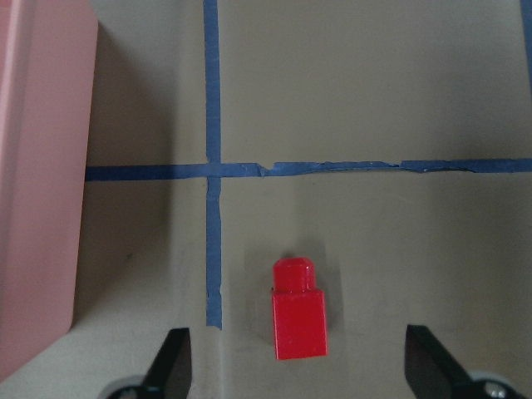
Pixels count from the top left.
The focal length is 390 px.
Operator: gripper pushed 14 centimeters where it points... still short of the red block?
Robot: No
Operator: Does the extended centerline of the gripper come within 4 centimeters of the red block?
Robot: Yes
